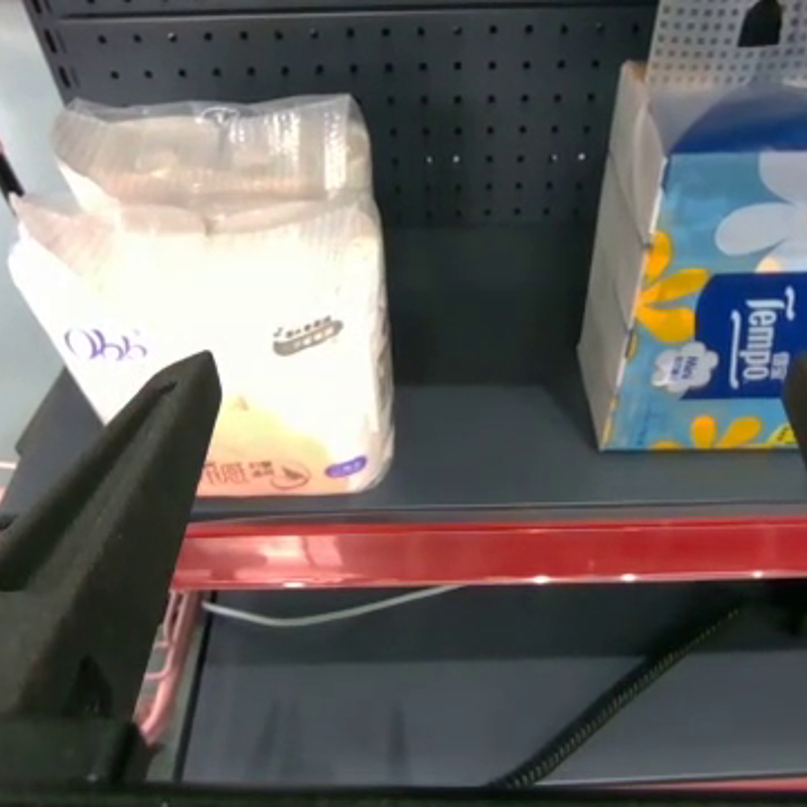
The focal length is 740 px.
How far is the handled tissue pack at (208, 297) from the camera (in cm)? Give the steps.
Actual span ≈ 15.9 cm
Opposite edges: (28, 301), (384, 294)
Span in the image = √((384 - 28)² + (301 - 294)²) = 356 px
Depth = focal length × actual span / span in the image = 740 × 15.9 / 356 = 33.1 cm
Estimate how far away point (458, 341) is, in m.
0.513
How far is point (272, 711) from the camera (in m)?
0.754
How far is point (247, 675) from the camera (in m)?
0.776
